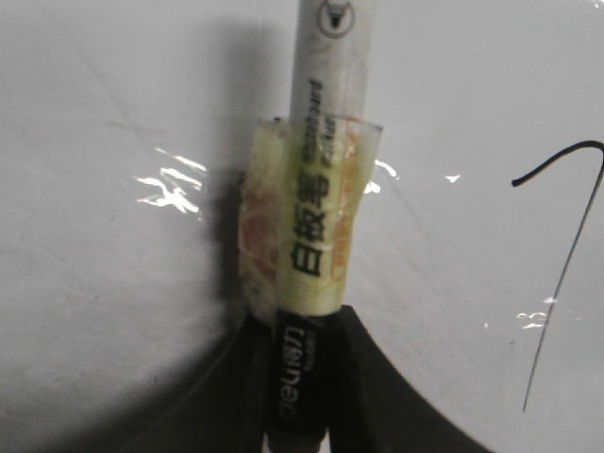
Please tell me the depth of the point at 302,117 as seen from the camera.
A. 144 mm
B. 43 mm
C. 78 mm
C. 78 mm
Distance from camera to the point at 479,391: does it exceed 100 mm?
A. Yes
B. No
A. Yes
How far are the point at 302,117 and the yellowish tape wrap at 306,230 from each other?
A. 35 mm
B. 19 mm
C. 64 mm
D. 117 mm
B. 19 mm
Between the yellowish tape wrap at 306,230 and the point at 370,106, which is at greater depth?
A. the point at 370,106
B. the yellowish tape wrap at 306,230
A. the point at 370,106
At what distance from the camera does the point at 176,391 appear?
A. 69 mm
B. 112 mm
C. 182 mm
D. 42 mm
B. 112 mm
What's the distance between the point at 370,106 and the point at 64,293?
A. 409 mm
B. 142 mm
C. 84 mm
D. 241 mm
C. 84 mm
